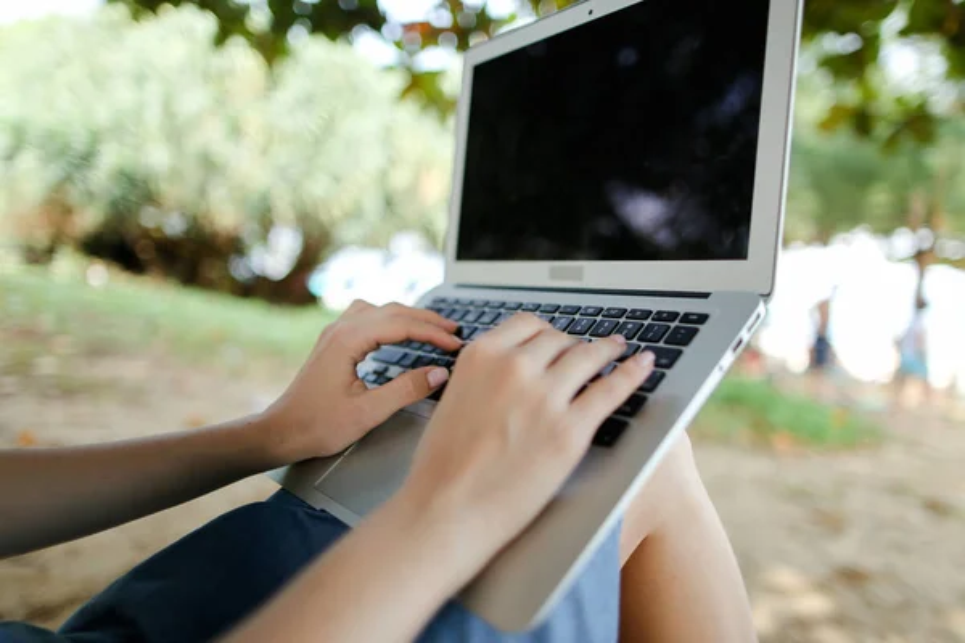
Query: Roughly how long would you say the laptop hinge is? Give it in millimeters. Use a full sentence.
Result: At full length, the laptop hinge measures close to 213 millimeters.
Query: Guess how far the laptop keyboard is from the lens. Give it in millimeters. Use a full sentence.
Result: The depth of the laptop keyboard is 787 millimeters.
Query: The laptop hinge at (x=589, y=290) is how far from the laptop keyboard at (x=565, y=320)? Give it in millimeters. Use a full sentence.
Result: The real-world distance between the laptop keyboard at (x=565, y=320) and the laptop hinge at (x=589, y=290) is approximately 69 millimeters.
